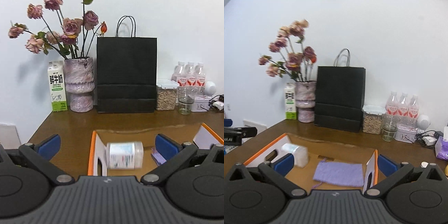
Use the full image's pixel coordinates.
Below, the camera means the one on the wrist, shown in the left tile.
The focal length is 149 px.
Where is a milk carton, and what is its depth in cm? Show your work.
Location: (57, 86)
Opposite edges: (54, 61), (59, 111)
Apparent size = sqrt((59 - 54)^2 + (111 - 61)^2) = 50 px
True size ≈ 23.7 cm
Distance = focal length * true size / apparent size = 149 * 23.7 / 50 = 70.6 cm
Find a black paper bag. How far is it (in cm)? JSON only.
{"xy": [126, 74], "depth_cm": 61.8}
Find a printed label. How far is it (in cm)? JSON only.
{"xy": [125, 155], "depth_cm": 32.0}
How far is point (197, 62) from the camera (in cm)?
68.7
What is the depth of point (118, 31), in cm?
65.9
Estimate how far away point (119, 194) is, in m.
0.050
